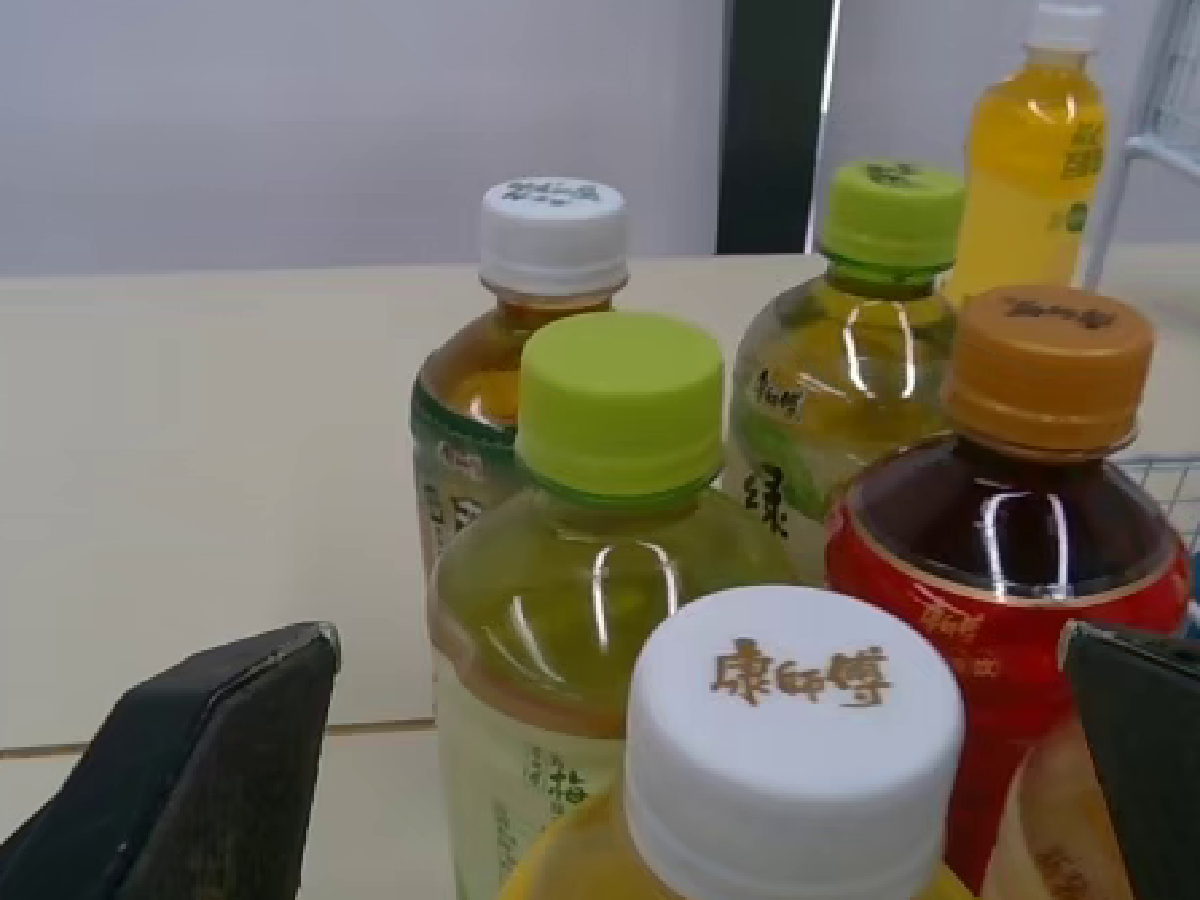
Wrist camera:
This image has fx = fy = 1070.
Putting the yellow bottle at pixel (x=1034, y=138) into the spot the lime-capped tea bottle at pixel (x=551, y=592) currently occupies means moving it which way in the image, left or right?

Left.

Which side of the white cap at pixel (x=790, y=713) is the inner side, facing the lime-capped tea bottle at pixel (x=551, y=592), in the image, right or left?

Left.

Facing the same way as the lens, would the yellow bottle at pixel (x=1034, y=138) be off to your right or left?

Right.

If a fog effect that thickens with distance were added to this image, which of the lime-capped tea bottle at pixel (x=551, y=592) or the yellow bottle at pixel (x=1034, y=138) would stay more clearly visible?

The lime-capped tea bottle.

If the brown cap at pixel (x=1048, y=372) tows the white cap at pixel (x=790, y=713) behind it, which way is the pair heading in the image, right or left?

Right.

